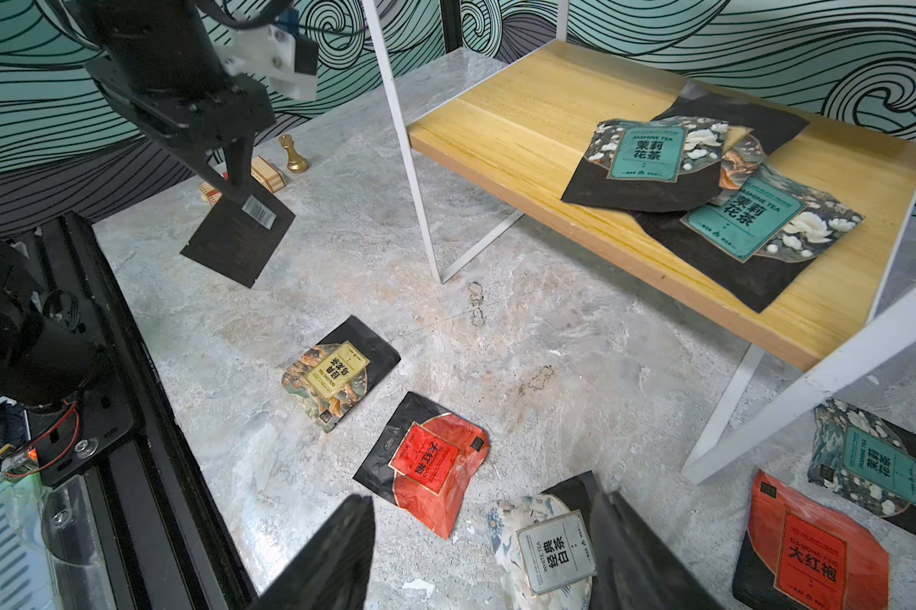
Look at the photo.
How far to the side of the end effector does the dark sachet at (353, 359) lie? Use cm.
Answer: Left by 11.9 cm.
Determine if the end effector, advanced 48 cm along its pointing direction, would still be short of the dark sachet at (353, 359). Yes or no?
Answer: No.
